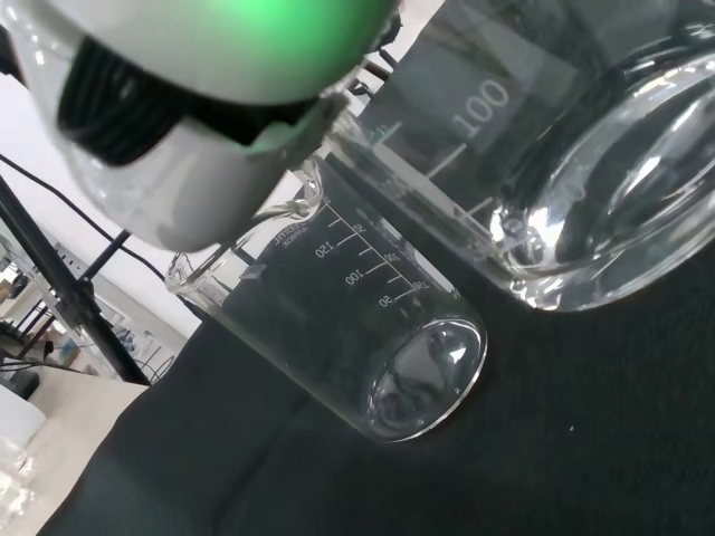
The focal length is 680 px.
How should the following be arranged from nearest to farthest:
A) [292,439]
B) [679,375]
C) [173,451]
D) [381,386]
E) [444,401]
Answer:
[679,375], [444,401], [381,386], [292,439], [173,451]

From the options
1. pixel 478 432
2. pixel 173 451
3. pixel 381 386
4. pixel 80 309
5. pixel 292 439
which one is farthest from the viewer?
pixel 80 309

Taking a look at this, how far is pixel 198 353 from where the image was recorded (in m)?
0.478

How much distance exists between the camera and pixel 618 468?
17.1 cm

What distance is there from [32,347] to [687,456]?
11.823 ft

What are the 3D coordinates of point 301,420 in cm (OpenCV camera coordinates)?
(-2.7, 6.8, 30.6)

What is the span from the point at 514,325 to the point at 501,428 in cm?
4.3

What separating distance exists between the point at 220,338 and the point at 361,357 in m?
0.224

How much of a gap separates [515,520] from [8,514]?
524mm

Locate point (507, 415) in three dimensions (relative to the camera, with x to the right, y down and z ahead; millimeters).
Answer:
(46, 45, 212)

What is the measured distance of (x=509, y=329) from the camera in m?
0.240

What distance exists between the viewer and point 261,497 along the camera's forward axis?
0.935 feet

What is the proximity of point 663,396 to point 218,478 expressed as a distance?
0.219 metres

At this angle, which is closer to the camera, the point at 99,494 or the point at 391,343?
the point at 391,343

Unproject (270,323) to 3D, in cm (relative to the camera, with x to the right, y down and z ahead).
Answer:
(-3.1, 1.9, 23.9)

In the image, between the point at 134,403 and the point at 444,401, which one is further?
the point at 134,403

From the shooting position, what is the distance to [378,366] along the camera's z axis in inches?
10.68

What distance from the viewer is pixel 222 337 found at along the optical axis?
46.5 centimetres

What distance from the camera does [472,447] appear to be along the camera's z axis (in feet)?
0.703

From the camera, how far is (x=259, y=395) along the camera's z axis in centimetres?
35.6

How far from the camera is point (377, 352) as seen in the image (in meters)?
0.271

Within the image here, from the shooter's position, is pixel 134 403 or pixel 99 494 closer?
pixel 99 494

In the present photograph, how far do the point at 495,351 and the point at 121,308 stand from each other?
2288mm
